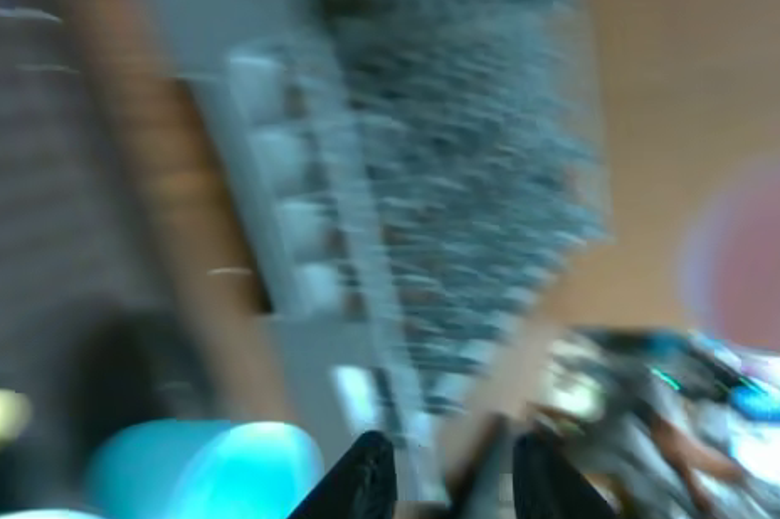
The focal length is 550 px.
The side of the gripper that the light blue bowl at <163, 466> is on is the left.
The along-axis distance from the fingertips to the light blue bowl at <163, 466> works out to 10.5 centimeters.
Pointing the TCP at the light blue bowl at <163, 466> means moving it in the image down.
